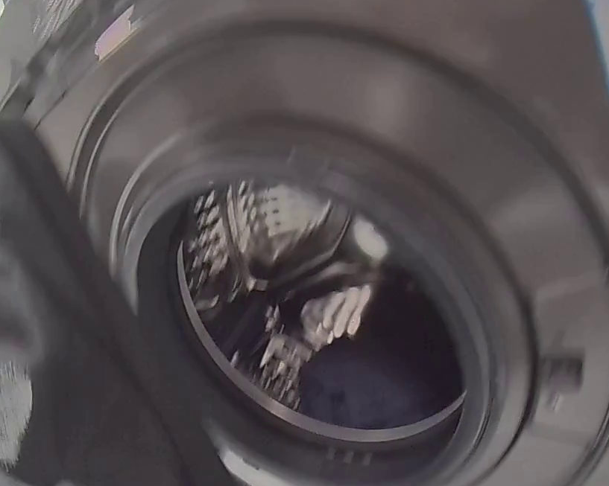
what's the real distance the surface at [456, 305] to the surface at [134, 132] about 22.4 centimetres
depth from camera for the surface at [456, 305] about 19.3 centimetres
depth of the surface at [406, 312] about 53.7 centimetres
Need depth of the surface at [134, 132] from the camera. about 24.3 centimetres
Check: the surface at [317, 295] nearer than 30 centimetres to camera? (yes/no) no
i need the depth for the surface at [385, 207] about 19.3 centimetres
